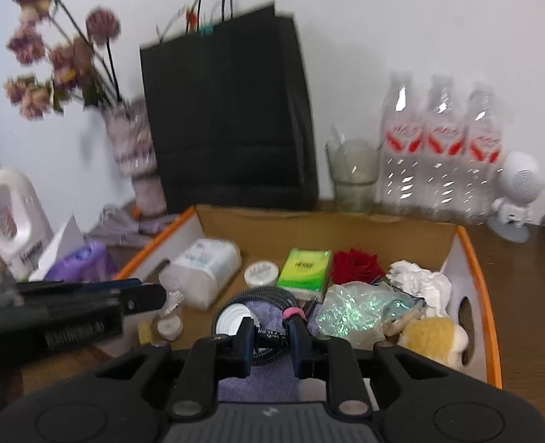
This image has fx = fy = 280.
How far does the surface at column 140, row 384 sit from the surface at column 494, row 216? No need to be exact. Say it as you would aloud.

Fifty-one centimetres

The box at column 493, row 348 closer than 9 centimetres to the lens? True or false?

False

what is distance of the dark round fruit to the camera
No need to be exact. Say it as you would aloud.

Dark round fruit not visible

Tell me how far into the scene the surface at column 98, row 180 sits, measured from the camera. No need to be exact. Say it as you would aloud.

Seventy-six centimetres

